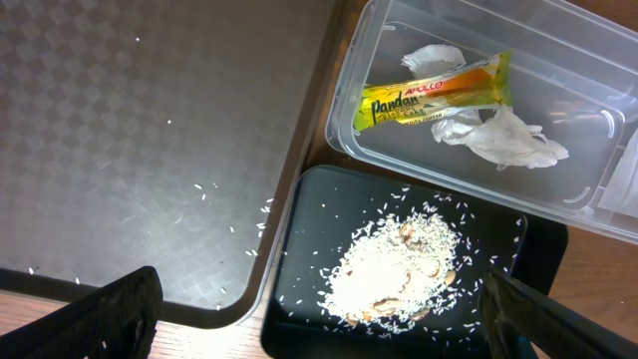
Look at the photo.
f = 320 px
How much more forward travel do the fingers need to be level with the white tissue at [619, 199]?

Around 212 mm.

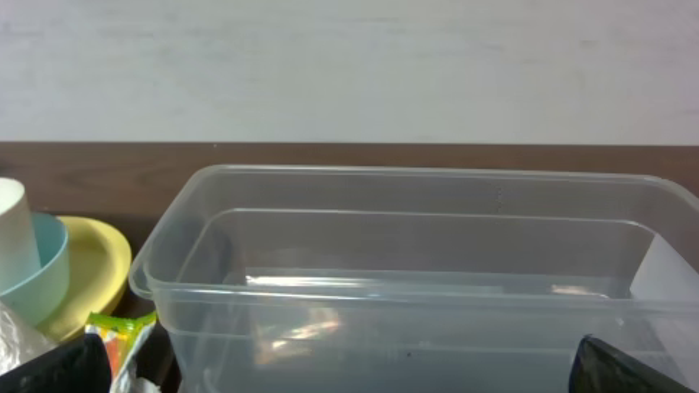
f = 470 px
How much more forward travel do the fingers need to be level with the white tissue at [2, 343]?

Around 121 mm.

